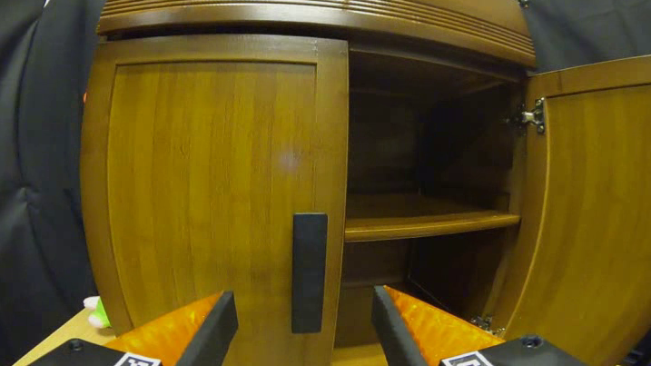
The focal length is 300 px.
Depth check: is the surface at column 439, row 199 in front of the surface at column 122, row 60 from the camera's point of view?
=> no
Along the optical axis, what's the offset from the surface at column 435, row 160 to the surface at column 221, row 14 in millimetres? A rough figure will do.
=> Just about -366 mm.
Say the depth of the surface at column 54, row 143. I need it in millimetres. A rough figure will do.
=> Looks like 611 mm.
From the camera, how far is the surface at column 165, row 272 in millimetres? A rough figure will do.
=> Depth: 268 mm.
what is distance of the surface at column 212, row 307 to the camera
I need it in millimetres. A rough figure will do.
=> The camera is 125 mm from the surface at column 212, row 307.
